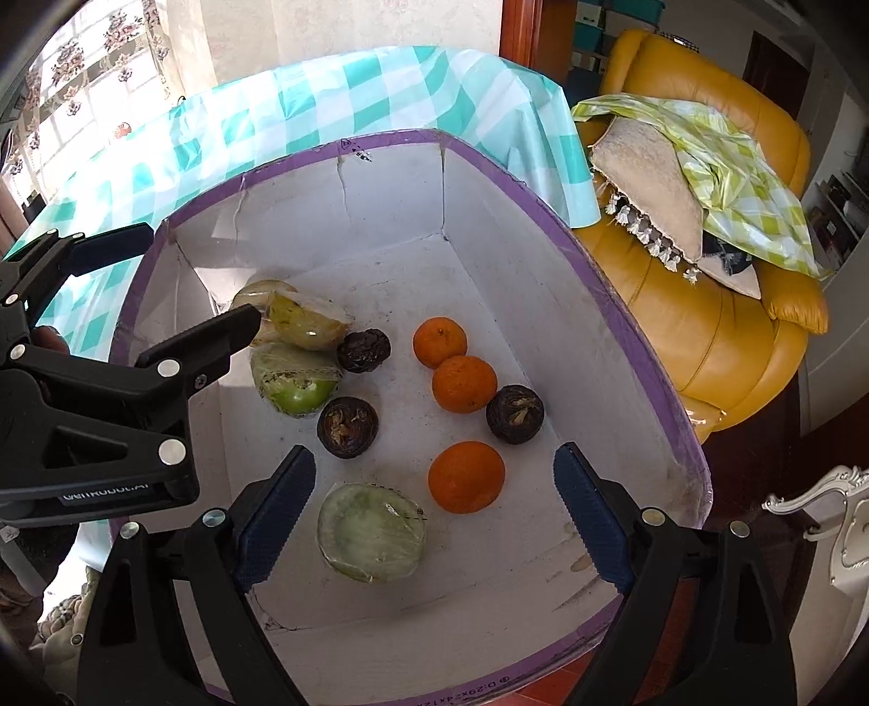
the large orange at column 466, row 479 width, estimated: 4 cm
